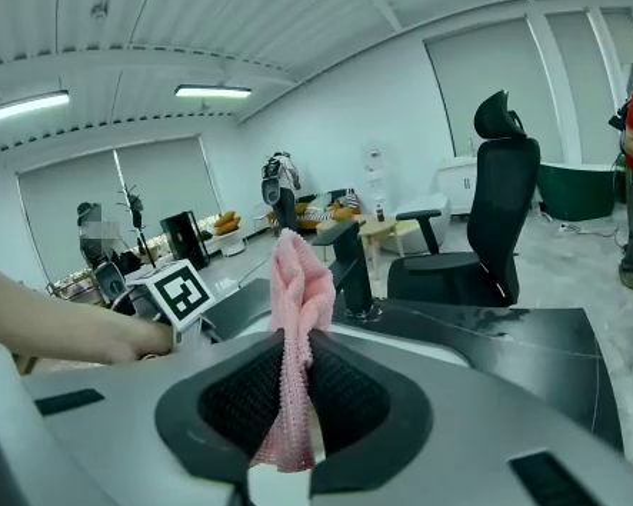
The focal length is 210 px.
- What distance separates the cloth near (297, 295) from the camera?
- around 11.6 cm
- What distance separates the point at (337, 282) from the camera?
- around 31.8 cm
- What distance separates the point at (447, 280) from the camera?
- around 67.3 cm
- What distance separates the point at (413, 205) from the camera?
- around 248.5 cm
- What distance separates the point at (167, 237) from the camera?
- around 319.2 cm
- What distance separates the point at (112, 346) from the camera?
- around 16.4 cm
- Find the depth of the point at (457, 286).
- around 65.1 cm
